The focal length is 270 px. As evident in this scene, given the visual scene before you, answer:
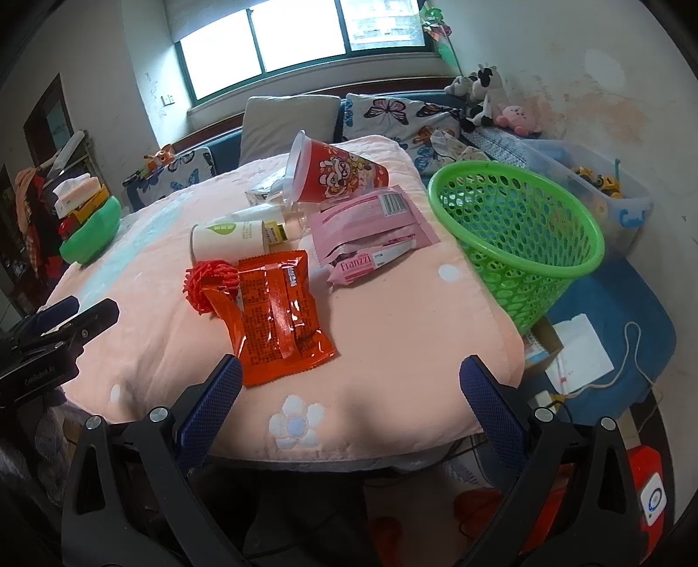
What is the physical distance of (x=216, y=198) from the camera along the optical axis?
0.535 metres

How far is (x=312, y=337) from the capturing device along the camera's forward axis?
0.684ft

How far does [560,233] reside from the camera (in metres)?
0.343

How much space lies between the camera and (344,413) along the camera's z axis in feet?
0.563

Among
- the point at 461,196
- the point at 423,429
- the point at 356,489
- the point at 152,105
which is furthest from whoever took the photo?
the point at 152,105

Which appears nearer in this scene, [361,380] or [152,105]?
[361,380]

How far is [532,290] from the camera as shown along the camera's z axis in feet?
0.853

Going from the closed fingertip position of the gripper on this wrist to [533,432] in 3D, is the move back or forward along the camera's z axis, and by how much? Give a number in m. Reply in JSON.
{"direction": "back", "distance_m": 0.073}

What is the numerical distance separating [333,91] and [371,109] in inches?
19.57

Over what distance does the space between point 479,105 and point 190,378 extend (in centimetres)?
151.0

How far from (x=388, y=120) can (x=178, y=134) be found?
5.149 ft

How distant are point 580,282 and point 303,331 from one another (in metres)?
0.729

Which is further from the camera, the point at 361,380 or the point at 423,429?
the point at 361,380

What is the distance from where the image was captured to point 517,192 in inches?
15.47

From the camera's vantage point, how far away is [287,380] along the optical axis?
19.4 cm

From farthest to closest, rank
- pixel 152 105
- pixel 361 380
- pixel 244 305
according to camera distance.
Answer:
pixel 152 105
pixel 244 305
pixel 361 380

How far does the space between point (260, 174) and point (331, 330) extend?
50.4 cm

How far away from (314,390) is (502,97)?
1448mm

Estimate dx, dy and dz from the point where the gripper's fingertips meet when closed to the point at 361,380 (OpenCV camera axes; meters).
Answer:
(0.007, 0.035, 0.057)

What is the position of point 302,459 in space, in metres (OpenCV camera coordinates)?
(-0.038, 0.138, 0.174)

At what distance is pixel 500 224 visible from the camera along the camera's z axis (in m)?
0.447

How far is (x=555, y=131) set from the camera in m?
0.752

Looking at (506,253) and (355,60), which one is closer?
(506,253)

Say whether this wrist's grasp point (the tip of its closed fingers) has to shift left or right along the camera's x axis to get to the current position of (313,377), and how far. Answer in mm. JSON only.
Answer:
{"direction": "left", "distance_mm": 29}

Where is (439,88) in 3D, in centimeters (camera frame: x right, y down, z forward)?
(56.5, -123.8, 133.2)

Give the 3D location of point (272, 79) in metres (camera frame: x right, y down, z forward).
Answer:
(-0.594, -1.522, 1.546)

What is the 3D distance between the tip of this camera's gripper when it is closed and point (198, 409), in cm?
7.8
